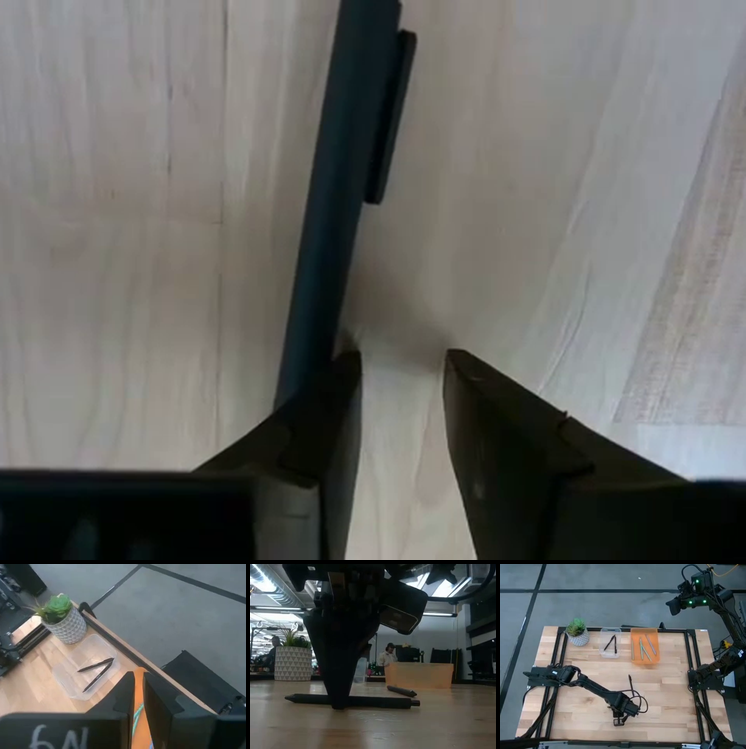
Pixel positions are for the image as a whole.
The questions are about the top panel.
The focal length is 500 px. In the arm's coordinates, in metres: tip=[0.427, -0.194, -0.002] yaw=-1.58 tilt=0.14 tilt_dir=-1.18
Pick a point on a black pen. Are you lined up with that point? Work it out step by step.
Black pen: pixel (333, 202)
Going straight down, the gripper lands at: (398, 368)
Offset right in the image ≈ -0.014 m
Offset up in the image ≈ 0.037 m
Image right, in the arm's axes = (cos(yaw), sin(yaw)) = (cos(-1.58), sin(-1.58)) = (-0.009, -1.000)
Image up, in the arm's axes = (-sin(yaw), cos(yaw)) = (1.000, -0.009)
Move = offset right × image right + offset up × image up = -0.014 × (-0.009, -1.000) + 0.037 × (1.000, -0.009) = (0.037, 0.014) m
Target = tip + move = (0.427, -0.194) + (0.037, 0.014) = (0.464, -0.180) m
Length of the move = √(0.037² + 0.014²) = 0.040 m
Lined up (within 0.02 m)? 0.040 ≥ 0.02, so no
